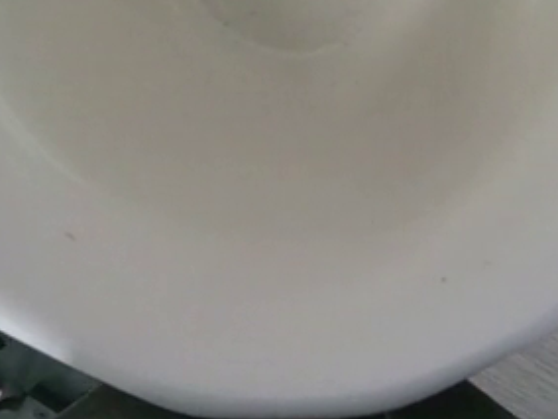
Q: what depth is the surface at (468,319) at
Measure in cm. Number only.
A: 8
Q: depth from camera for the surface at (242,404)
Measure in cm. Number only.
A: 8
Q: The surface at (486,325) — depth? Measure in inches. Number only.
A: 3
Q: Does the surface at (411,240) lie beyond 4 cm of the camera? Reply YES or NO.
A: YES
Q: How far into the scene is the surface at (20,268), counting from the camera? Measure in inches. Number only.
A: 3
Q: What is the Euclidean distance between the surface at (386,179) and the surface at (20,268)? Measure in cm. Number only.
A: 4
